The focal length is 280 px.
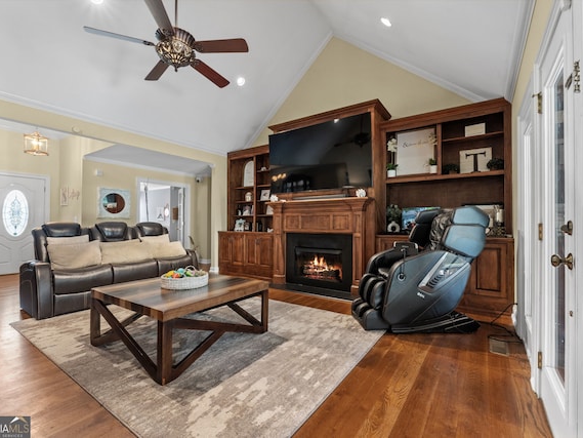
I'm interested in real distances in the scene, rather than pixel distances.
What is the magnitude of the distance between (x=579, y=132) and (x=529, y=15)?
1666mm

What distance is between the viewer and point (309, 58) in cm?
523

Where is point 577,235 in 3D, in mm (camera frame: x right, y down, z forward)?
(1045, 59, 1031)

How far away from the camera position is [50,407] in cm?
161

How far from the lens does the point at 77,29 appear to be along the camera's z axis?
3.24 metres

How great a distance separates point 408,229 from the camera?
13.1 feet

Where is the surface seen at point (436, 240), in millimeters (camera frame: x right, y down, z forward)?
(1461, 214, 2837)

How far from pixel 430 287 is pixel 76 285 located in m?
3.85

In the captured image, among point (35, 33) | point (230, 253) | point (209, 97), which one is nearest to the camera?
point (35, 33)

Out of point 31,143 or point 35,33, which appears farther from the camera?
point 31,143

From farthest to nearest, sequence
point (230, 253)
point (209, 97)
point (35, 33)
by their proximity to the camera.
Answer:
point (230, 253)
point (209, 97)
point (35, 33)

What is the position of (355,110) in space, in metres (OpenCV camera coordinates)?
(0.94, -1.61, 4.18)

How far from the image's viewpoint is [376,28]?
12.1ft

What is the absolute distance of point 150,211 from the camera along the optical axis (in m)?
9.88

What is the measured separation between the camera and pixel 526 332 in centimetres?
231

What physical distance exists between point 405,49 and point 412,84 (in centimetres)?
64

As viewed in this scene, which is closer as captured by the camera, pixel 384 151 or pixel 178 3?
pixel 178 3

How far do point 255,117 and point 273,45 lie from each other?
1404 millimetres

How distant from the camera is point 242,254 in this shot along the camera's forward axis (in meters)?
5.54

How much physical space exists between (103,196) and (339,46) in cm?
599

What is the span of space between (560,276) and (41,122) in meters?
5.43

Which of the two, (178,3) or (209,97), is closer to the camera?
(178,3)

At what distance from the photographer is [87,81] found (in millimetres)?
3748
